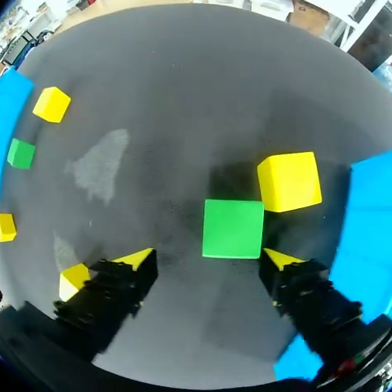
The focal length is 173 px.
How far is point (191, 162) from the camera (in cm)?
11.3
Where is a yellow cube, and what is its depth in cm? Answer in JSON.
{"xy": [289, 181], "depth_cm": 8.2}
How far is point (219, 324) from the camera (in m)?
0.104
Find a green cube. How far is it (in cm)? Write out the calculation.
Pixel: (234, 229)
Opposite edges: (203, 228), (262, 231)
Apparent size = sqrt((262 - 203)^2 + (231 - 228)^2) = 59 px
Real size: about 2.9 cm
Depth = focal length * real size / apparent size = 173 * 2.9 / 59 = 8.5 cm
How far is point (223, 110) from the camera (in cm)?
11.5
